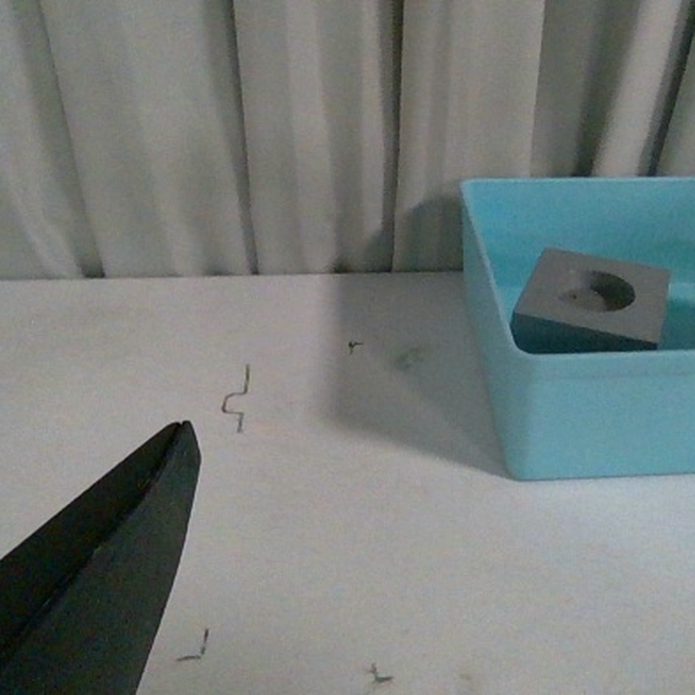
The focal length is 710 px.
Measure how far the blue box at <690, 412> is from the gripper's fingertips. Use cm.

33.9 centimeters.

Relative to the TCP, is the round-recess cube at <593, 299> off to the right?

Yes.

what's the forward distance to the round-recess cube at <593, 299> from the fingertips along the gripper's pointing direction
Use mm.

326 millimeters.

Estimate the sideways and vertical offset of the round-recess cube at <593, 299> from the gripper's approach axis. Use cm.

Right by 11.7 centimeters, then down by 17.8 centimeters.

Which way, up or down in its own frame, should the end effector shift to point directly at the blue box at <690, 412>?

Down.

